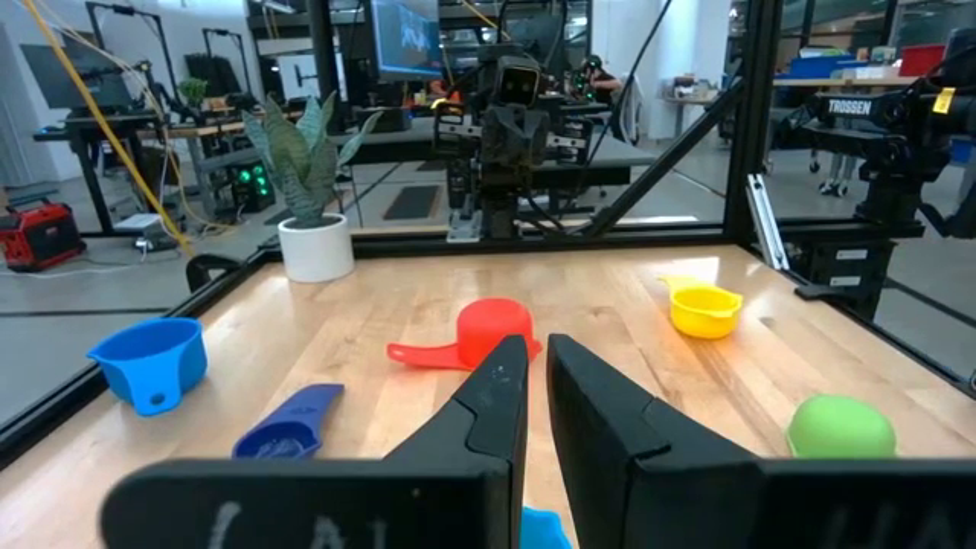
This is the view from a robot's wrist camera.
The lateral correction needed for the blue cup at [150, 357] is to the left.
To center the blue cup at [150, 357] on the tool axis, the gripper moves 294 mm left and 144 mm down.
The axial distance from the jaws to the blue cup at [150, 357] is 262 mm.
